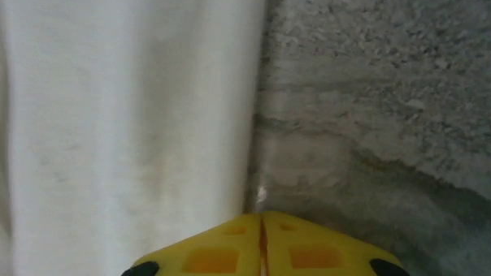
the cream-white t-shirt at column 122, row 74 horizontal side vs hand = Left
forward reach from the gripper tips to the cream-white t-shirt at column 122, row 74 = 28 millimeters
